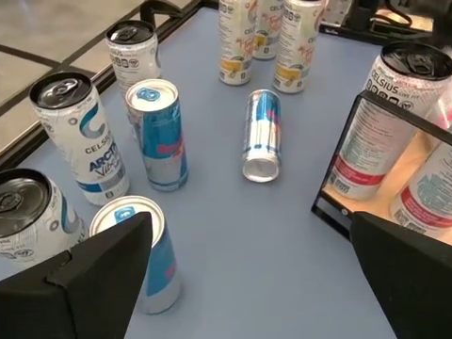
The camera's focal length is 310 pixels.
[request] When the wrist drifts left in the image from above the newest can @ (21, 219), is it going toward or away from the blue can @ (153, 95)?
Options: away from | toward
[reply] away from
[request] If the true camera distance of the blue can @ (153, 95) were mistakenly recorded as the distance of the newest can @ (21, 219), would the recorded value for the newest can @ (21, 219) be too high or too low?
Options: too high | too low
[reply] too high
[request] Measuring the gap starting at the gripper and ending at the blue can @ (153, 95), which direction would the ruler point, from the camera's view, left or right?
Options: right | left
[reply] left
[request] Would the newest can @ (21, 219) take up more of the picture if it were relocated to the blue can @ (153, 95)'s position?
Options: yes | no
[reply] no
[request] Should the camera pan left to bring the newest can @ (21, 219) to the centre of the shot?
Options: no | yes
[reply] yes
